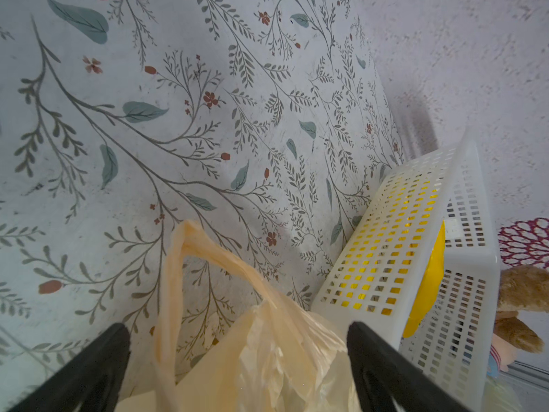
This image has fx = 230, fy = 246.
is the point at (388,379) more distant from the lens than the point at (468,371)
No
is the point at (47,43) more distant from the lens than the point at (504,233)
No
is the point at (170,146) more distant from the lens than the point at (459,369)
No
